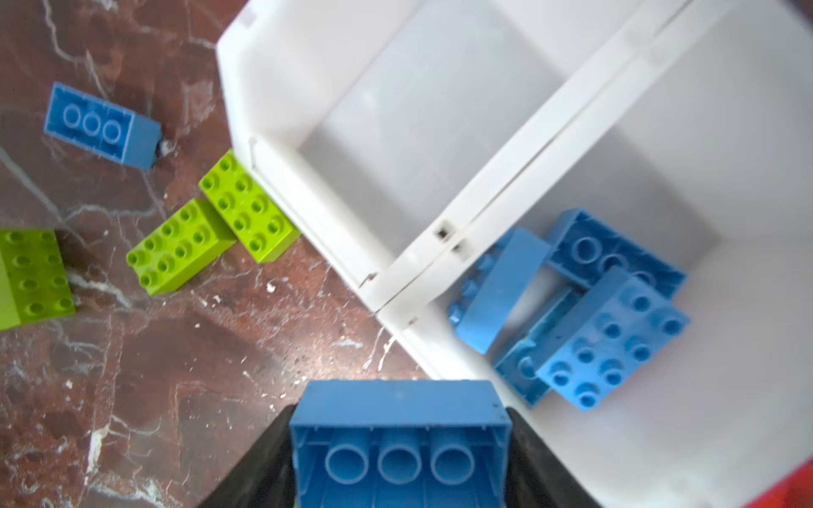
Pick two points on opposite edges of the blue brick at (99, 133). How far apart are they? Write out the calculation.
Real size ≈ 3.5 cm
Edge pixels: (92, 152), (111, 103)
Apparent size = sqrt((111 - 92)^2 + (152 - 103)^2) = 53 px
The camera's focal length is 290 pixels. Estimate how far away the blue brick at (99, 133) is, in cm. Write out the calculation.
Distance from the camera = focal length * real size / apparent size = 290 * 3.5 / 53 = 19.2 cm
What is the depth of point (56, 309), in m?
0.213
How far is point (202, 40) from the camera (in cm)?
20.1
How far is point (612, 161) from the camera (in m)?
0.168
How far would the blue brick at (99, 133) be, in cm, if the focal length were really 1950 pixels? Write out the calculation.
Distance from the camera = focal length * real size / apparent size = 1950 * 3.5 / 53 = 128.8 cm
